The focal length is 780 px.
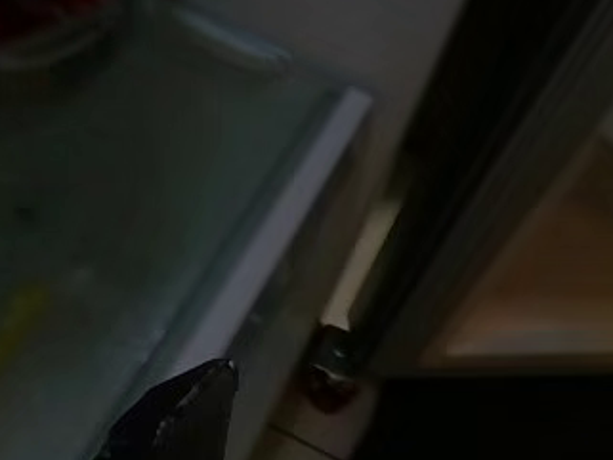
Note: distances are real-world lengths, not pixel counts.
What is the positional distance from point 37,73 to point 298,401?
1.119 feet

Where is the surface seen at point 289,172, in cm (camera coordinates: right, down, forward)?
(-0.6, -2.2, 31.8)

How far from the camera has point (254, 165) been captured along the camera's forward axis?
14.01 inches

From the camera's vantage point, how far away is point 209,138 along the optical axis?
35.6 centimetres

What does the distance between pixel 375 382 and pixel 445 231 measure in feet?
0.68

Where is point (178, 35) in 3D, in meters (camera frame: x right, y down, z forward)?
(-0.053, -0.083, 0.356)

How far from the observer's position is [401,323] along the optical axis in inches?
19.30

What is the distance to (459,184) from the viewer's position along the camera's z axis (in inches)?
15.16

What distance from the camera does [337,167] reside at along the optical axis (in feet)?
1.10

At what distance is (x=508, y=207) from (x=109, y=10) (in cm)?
19.8

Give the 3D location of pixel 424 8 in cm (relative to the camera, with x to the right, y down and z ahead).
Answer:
(5.0, -9.1, 32.8)

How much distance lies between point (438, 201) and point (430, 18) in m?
0.11

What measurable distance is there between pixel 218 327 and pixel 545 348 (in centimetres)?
34.9

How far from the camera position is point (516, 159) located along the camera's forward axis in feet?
1.16

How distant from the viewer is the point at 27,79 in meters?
0.29

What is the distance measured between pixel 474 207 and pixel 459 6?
0.11 m

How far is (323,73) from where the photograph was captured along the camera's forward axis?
0.36 meters

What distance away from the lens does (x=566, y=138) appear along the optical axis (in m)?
0.34
